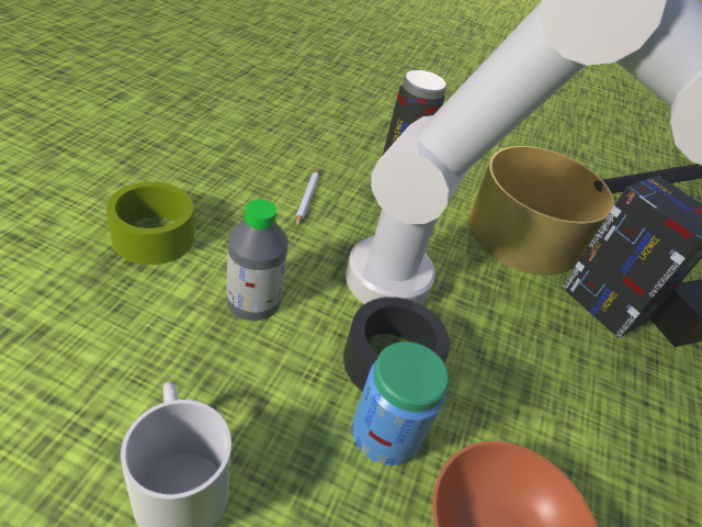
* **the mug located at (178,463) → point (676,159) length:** 104 cm
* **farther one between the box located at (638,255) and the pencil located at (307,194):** The pencil
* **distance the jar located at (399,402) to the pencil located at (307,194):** 39 cm
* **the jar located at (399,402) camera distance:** 44 cm
